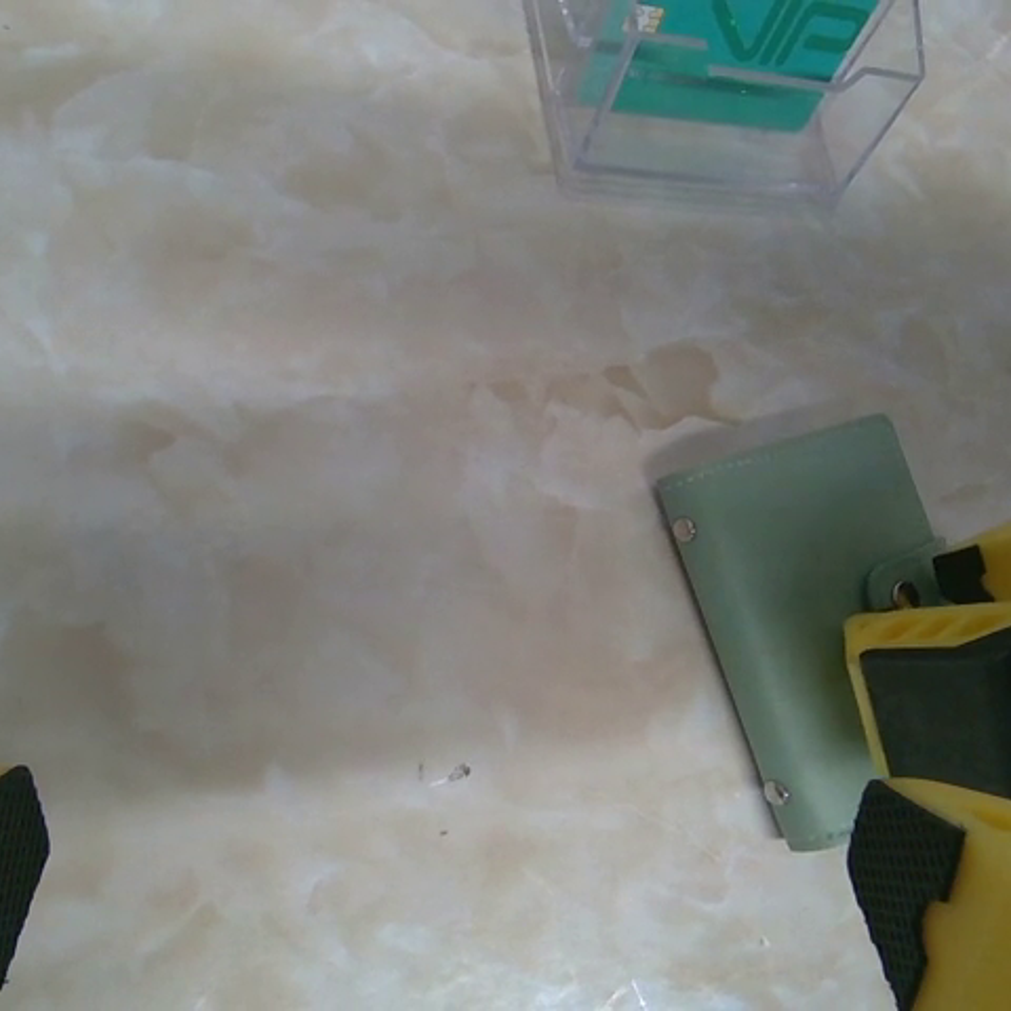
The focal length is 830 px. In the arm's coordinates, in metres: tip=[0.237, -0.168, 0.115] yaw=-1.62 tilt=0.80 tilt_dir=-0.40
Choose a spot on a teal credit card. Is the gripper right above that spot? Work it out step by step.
Teal credit card: at (803, 41)
Spot straight below the gripper: (292, 782)
Gap right in the image ≈ 0.137 m
Gap up in the image ≈ 0.218 m
Image right, in the arm's axes = (cos(yaw), sin(yaw)) = (cos(-1.62), sin(-1.62)) = (-0.049, -0.999)
Image up, in the arm's axes = (-sin(yaw), cos(yaw)) = (0.999, -0.049)
Move = gap right × image right + gap up × image up = 0.137 × (-0.049, -0.999) + 0.218 × (0.999, -0.049) = (0.211, -0.148) m
New position = tip + move = (0.237, -0.168) + (0.211, -0.148) = (0.448, -0.316) m
Length of the move = √(0.211² + (-0.148)²) = 0.258 m
Lined up (within 0.02 m)? 0.258 ≥ 0.02, so no
